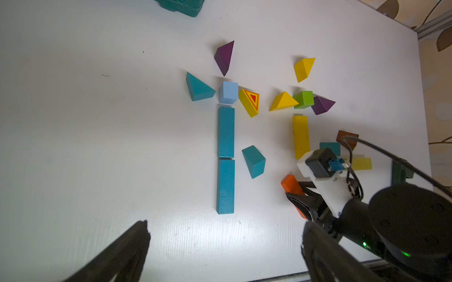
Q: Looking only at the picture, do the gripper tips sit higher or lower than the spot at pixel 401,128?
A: lower
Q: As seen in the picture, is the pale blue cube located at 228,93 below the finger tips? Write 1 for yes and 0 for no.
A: 0
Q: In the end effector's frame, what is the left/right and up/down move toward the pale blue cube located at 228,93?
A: right 0.5 cm; up 3.1 cm
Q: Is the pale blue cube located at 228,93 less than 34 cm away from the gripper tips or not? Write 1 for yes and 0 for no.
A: 1
